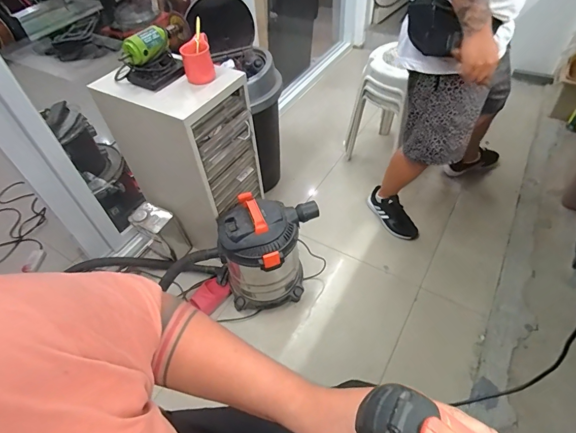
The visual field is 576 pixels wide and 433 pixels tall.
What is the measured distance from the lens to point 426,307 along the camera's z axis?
129.3 cm

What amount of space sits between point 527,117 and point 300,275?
167.2 centimetres

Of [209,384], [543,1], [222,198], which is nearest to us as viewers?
[209,384]

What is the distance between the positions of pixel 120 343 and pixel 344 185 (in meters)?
1.509

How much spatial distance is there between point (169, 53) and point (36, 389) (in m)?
1.124

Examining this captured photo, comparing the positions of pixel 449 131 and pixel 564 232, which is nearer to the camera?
pixel 449 131

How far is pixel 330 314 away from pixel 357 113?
2.981ft

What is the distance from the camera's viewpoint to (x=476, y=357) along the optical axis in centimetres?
115.2

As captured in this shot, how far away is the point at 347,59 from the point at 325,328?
2037 millimetres

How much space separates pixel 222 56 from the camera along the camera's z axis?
4.667 feet

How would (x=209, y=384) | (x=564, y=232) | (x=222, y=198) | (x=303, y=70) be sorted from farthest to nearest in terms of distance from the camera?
(x=303, y=70) > (x=564, y=232) > (x=222, y=198) > (x=209, y=384)

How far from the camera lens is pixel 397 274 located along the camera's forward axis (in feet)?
4.536

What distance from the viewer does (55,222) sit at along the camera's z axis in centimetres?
181.1

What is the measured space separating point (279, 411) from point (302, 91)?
7.468 feet

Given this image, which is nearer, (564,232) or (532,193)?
(564,232)

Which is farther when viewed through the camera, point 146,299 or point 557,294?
point 557,294

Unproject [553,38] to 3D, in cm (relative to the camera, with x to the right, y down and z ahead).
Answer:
(154.4, -103.4, 205.0)

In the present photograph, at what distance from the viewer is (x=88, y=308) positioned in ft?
0.844

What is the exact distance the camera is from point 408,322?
1266 millimetres

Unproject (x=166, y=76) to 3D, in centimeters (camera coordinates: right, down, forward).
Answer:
(-37.0, -42.2, 106.3)

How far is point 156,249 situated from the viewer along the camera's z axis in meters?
1.496

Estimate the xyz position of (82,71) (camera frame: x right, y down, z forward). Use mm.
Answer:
(-745, -524, 1269)

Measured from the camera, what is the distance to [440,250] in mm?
1440
